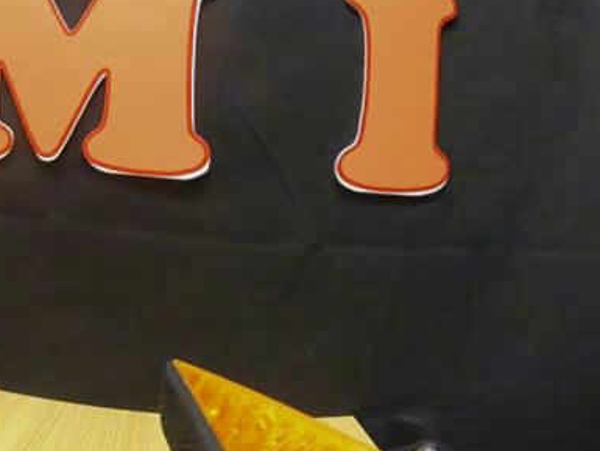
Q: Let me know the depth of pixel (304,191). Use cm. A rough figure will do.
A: Its depth is about 56 cm.
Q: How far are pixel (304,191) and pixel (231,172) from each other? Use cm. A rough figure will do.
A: That's roughly 9 cm.
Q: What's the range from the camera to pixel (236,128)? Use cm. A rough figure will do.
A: Around 53 cm.
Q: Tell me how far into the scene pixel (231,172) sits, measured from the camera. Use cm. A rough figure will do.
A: Maybe 54 cm.
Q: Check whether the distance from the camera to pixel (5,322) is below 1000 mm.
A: Yes
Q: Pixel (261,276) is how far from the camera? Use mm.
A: Its depth is about 574 mm.
